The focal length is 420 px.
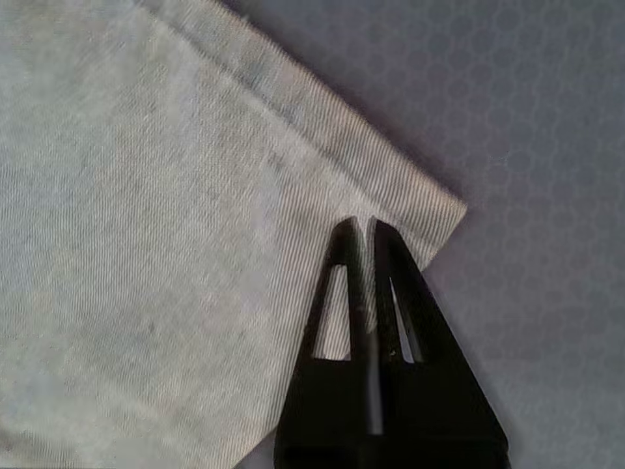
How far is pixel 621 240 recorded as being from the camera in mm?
129

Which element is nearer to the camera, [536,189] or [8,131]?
[536,189]

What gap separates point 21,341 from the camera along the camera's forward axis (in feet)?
0.661

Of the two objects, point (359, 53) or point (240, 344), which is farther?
point (240, 344)

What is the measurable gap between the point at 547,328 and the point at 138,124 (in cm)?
16.6

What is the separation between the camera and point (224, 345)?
0.577 ft

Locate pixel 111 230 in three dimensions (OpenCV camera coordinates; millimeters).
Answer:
(-83, -2, 176)

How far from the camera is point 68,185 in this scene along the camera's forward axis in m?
0.175

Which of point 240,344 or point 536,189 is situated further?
point 240,344

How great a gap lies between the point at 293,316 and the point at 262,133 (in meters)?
0.070

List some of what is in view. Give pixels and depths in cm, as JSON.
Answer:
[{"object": "garment", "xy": [103, 195], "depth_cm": 17.2}]

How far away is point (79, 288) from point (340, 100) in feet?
0.457

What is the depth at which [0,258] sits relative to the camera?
0.629ft

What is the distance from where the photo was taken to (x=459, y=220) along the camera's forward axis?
0.466ft

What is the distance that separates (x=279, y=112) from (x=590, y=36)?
9.8 centimetres

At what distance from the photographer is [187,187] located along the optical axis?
0.162m

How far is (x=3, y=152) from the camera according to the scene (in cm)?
17.7

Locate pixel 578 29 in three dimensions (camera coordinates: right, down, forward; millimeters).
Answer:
(78, -60, 120)
